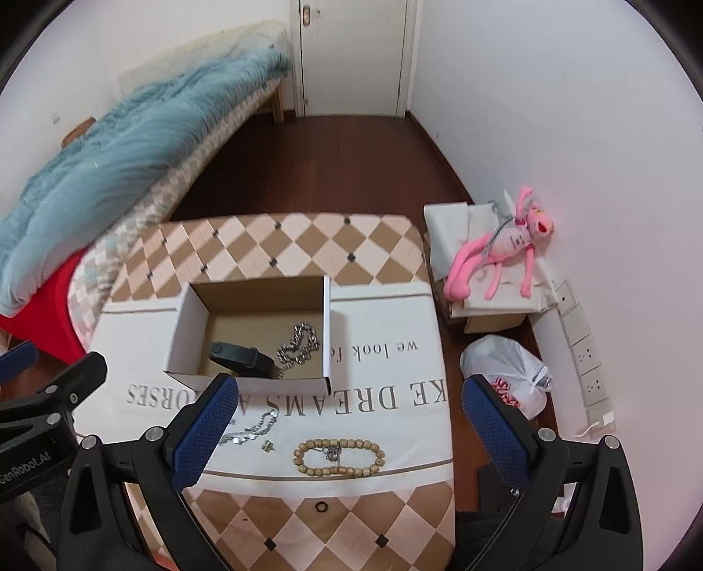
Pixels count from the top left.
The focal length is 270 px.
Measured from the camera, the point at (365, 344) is 333 millimetres away.
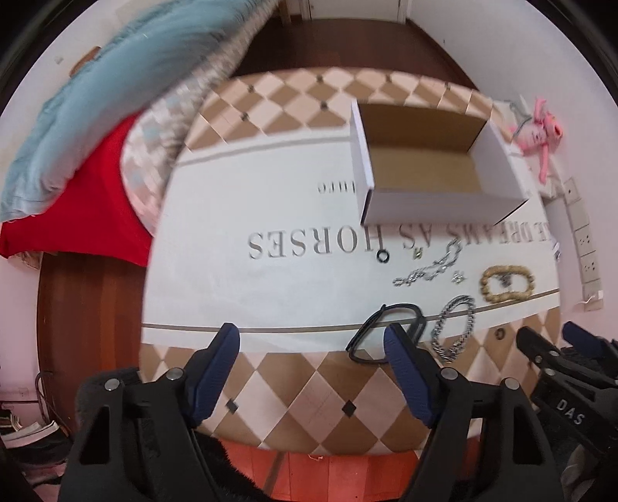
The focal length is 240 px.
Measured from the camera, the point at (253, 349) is 219 millimetres away.
